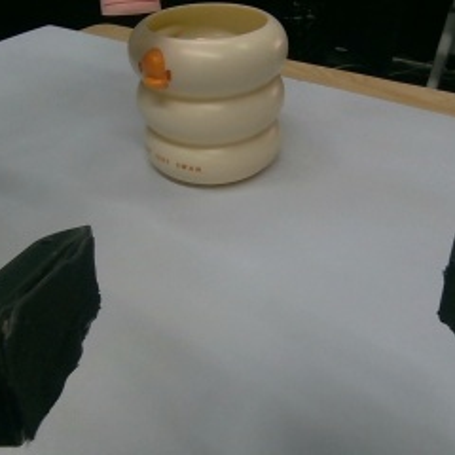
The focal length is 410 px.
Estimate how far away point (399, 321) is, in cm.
20.4
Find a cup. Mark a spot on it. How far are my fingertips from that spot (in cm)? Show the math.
Where the fingertips would meet: at (259, 251), depth ~ 11.2 cm
Cup: at (209, 90), depth ~ 23.9 cm
Forward = object depth - fingertip depth = 23.9 - 11.2 = 12.7 cm
Right of the fingertips ~ -1.9 cm
Down from the fingertips ~ -8.6 cm
Total distance = sqrt(forward**2 + right**2 + down**2) = sqrt(12.7**2 + (-1.9)**2 + (-8.6)**2) = 15.5 cm
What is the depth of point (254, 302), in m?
0.215
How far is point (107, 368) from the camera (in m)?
0.190
